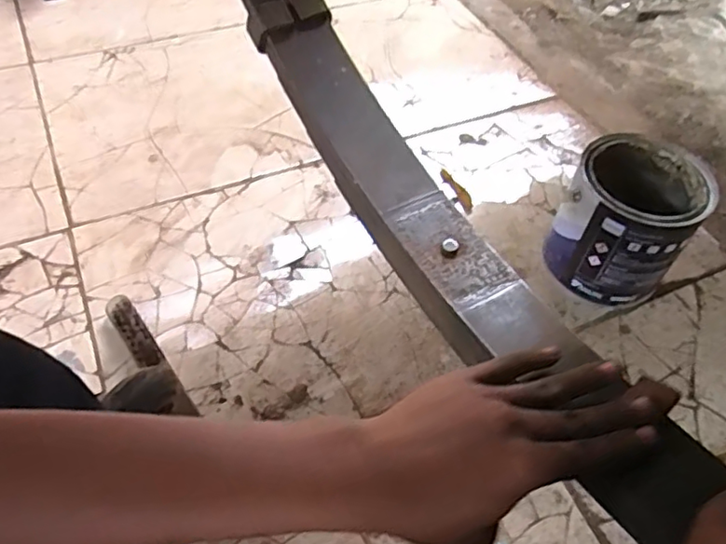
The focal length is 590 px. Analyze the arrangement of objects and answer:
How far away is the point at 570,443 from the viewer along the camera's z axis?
13.27 inches

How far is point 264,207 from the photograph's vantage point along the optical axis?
0.806 metres

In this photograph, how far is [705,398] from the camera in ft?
2.134

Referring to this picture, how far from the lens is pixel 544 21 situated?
1.106 metres

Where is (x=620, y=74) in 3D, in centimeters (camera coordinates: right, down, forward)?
(43.4, -33.2, 100.1)

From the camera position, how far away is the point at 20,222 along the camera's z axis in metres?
0.757

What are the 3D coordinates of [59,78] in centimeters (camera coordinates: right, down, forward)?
(-47.3, -30.1, 93.0)

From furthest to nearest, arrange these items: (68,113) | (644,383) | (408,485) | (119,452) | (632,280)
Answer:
(68,113)
(632,280)
(644,383)
(408,485)
(119,452)

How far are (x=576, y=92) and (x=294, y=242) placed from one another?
21.76 inches

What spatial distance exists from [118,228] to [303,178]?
0.832 ft

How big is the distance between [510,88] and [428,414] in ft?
2.545

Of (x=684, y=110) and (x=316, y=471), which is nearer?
(x=316, y=471)

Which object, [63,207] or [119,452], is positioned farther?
[63,207]

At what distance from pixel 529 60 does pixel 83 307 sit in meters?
0.808

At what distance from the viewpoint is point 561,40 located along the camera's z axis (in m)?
1.073

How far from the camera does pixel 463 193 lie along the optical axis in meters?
0.841

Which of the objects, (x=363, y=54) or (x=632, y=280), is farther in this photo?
(x=363, y=54)

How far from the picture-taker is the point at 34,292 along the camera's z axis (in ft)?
2.302

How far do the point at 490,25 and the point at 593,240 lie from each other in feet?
1.928

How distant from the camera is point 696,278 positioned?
750mm

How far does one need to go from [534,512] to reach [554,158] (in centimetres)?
51.4

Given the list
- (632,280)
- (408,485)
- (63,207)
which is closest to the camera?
(408,485)

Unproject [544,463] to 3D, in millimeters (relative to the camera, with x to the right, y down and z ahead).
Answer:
(100, 105, 325)
